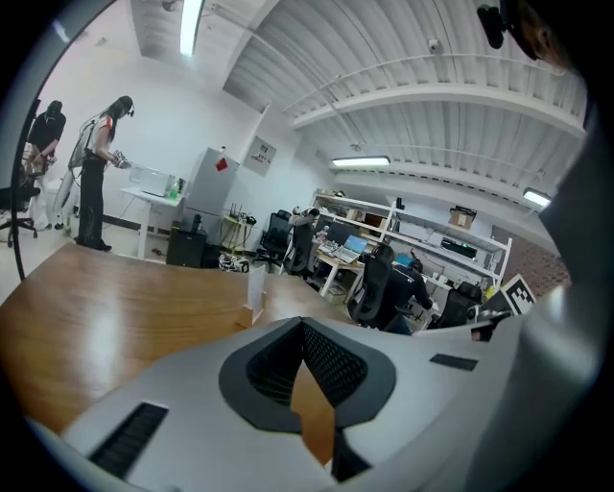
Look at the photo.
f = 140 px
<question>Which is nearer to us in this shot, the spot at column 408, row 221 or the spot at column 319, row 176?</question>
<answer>the spot at column 408, row 221</answer>
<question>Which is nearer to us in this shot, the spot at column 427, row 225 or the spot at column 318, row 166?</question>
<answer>the spot at column 427, row 225</answer>
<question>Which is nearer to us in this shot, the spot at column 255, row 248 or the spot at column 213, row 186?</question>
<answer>the spot at column 213, row 186</answer>
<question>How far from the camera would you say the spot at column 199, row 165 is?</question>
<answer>1.53 m</answer>
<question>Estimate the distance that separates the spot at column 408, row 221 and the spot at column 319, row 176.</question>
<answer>2.40 m</answer>
